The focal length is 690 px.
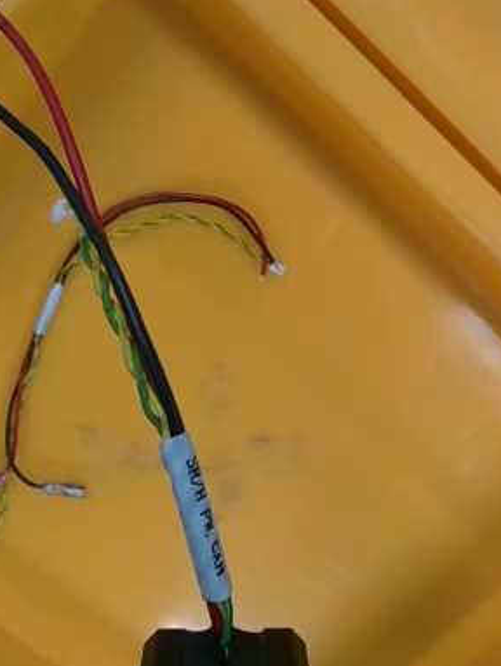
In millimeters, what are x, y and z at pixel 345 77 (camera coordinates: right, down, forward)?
(28, -75, 199)

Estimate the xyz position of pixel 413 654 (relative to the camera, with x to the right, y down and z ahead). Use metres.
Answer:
(0.078, 0.155, 0.335)

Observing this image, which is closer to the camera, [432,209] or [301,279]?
[432,209]

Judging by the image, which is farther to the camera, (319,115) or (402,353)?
(402,353)

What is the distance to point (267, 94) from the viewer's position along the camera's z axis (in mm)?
259

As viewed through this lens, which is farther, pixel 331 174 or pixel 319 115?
pixel 331 174

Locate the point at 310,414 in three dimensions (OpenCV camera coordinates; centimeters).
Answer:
(2.6, 3.5, 29.8)

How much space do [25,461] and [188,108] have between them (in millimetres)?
165

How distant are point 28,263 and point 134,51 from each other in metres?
0.09

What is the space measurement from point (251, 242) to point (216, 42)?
0.08m

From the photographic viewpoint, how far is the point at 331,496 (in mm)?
309

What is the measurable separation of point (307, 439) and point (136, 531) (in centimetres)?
8.8

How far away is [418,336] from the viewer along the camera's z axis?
290 millimetres

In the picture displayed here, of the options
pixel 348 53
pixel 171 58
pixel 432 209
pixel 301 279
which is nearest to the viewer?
pixel 348 53

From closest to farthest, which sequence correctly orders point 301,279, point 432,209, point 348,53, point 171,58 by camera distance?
point 348,53 → point 432,209 → point 171,58 → point 301,279

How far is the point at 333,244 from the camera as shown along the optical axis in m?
0.28

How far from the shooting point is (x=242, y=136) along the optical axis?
0.26 meters

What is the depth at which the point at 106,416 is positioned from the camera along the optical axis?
293 millimetres

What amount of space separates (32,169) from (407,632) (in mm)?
270

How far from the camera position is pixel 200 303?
0.28 metres

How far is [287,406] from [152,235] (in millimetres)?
92

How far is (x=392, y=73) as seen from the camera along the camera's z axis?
0.664 feet

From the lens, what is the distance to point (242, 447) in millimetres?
301
